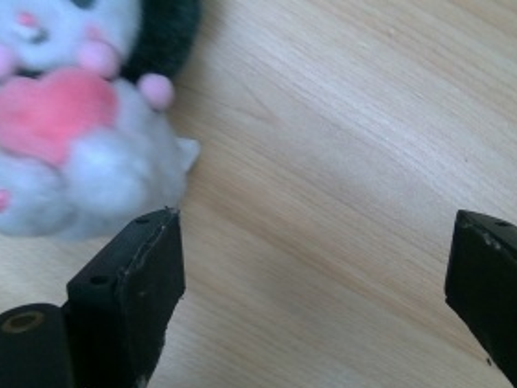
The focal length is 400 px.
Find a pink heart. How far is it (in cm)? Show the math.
Pixel: (43, 111)
Edges: (3, 148), (97, 74)
Size in pixels = √((97 - 3)² + (148 - 74)²) = 120 px
Physical size ≈ 2.9 cm
Distance = focal length × physical size / size in pixels = 400 × 2.9 / 120 = 9.7 cm
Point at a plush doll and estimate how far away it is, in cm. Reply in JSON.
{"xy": [76, 59], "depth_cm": 10.2}
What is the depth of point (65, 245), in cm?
14.4
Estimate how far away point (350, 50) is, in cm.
15.8
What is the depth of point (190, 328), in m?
0.146
